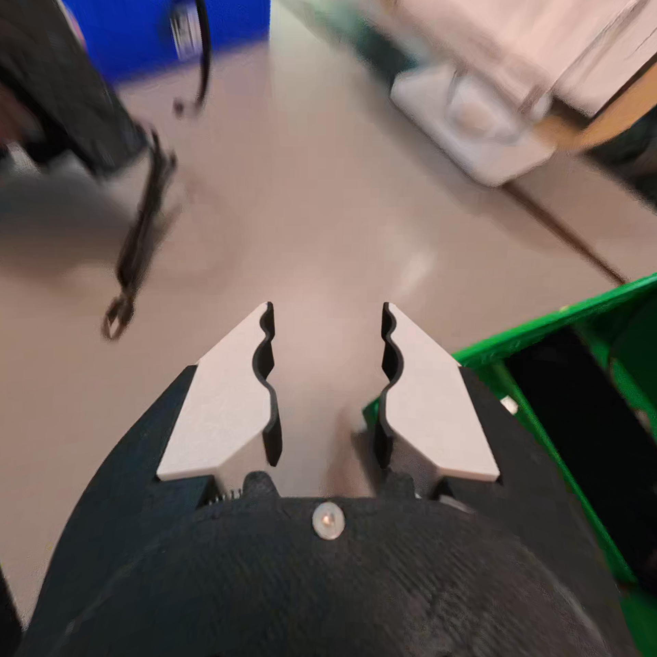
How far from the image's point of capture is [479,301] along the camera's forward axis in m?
0.29

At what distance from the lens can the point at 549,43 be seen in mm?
248

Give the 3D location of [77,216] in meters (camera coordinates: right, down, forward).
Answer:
(-0.242, -0.109, 0.267)

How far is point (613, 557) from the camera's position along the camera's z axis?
209 millimetres

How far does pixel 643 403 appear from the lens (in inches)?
10.65

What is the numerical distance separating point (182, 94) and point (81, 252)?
250 millimetres

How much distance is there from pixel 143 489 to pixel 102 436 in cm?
19.7

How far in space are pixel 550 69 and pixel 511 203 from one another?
13.6 centimetres

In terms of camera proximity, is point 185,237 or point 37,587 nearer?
point 37,587

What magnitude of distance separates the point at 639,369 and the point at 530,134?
36.2 centimetres

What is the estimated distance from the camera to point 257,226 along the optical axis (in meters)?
0.29

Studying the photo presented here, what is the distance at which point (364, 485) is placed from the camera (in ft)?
0.70

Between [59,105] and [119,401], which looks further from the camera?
[119,401]

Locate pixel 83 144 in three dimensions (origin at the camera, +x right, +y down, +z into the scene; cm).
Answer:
(-15.9, -11.9, 17.8)

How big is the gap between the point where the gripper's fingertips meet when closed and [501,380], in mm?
202

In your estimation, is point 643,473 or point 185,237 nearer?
point 643,473

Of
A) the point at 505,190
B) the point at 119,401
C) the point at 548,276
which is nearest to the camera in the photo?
the point at 119,401

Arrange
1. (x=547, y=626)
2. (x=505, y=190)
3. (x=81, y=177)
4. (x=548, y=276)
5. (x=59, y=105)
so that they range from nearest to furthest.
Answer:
(x=547, y=626) < (x=59, y=105) < (x=81, y=177) < (x=548, y=276) < (x=505, y=190)

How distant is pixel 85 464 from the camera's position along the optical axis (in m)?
0.19

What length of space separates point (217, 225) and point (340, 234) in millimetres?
129

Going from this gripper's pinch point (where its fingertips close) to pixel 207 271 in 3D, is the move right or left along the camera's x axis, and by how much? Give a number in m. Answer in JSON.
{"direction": "left", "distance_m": 0.116}

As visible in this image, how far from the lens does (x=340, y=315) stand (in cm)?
26.6

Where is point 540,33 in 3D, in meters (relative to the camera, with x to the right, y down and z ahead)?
(0.192, -0.267, 0.249)

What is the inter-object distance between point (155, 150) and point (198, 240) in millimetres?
119

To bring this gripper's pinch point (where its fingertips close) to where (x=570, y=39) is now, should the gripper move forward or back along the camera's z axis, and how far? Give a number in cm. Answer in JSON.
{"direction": "forward", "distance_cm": 8.7}

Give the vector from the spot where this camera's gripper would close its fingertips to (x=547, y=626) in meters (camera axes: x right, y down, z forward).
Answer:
(0.031, 0.056, -0.114)

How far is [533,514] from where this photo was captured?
2.13 inches
